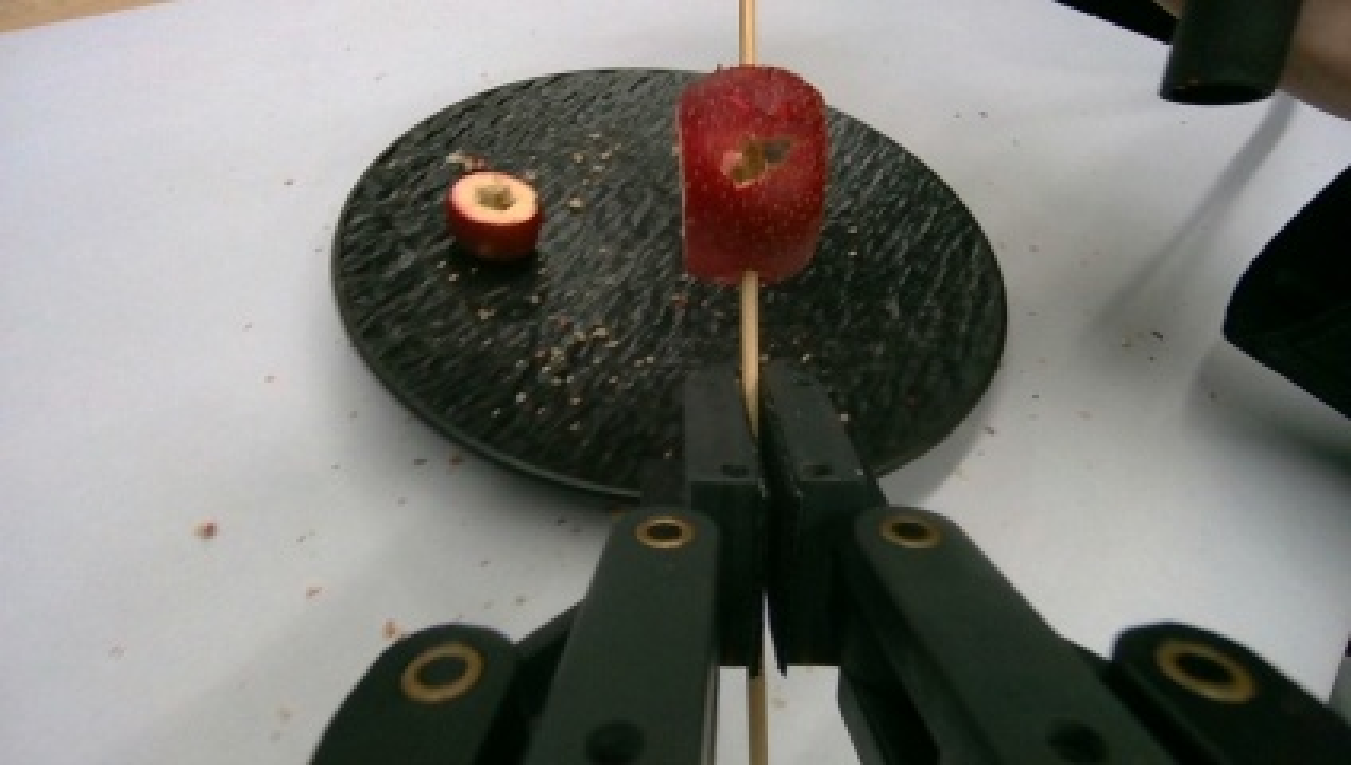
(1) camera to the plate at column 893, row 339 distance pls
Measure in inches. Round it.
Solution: 8 inches
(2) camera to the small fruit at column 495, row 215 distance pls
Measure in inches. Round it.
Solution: 8 inches
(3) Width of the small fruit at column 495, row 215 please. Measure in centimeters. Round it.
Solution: 3 centimeters
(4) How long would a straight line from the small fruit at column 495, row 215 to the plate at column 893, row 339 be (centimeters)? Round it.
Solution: 13 centimeters
